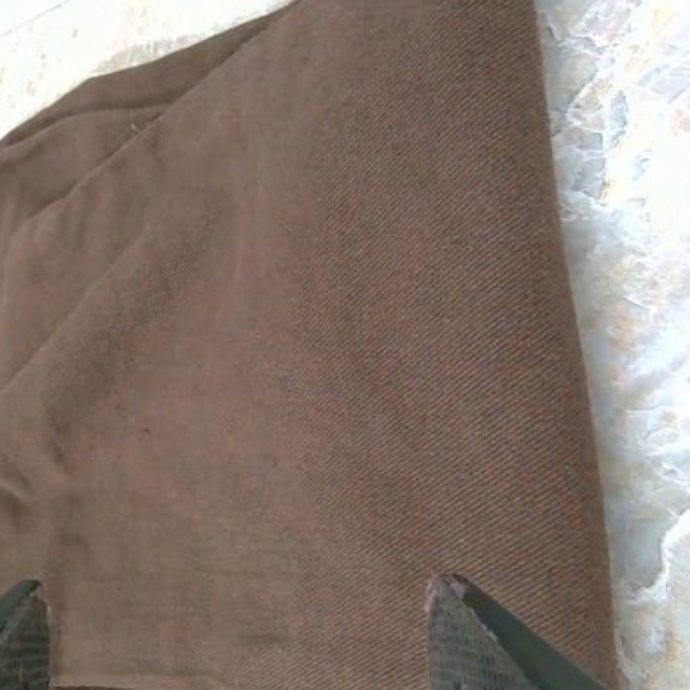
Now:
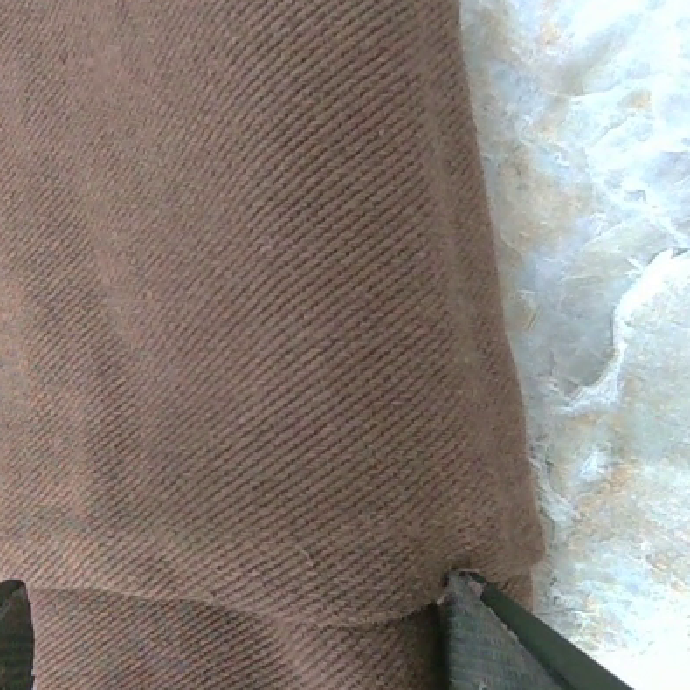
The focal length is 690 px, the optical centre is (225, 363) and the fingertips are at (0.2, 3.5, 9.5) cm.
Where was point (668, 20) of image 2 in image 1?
[683, 377]
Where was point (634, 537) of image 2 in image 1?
out of view
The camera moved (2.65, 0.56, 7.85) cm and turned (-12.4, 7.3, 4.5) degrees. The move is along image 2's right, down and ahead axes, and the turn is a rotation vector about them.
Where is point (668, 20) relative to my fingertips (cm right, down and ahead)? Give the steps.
In image 1: (683, 377)
Lens distortion: small
Without the rotation = (683, 377) rotated by (12.4, -7.3, -4.5) degrees = (569, 199)
Disparity in y = 199 - 20 = 179 px
Pixels from centre = 199 - 363 = -164 px
Depth = (focal length · move down - pixels from centre · move ahead) / disparity = (690 · 0.56 - (-164) · 7.85) / 179 = (386.4 - (-1287.4)) / 179 = 1673.8 / 179 = 9.4 cm
Right of the camera ≈ 6.1 cm
Down from the camera ≈ -4.8 cm
From the fingertips = (right, down, depth) - fingertips = (6.1, -4.8, 9.4) - (0.2, 3.5, 9.5) = (5.9, -8.3, -0.1) cm
Would closing now pinch that exact spot? no
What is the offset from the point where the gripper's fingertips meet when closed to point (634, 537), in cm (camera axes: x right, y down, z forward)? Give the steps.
In image 1: out of view, so can't triangulate
Depth ≈ 10.6 cm
Right of the camera = (x - centre x) · depth / focal length = (634 - 225) · 10.6 / 690 = 6.3 cm
Down from the camera = (y - centre y) · depth / focal length = (537 - 363) · 10.6 / 690 = 2.7 cm
From the fingertips = (right, down, depth) - fingertips = (6.3, 2.7, 10.6) - (0.2, 3.5, 9.5) = (6.1, -0.8, 1.1) cm
Would closing now pinch that exact spot? no
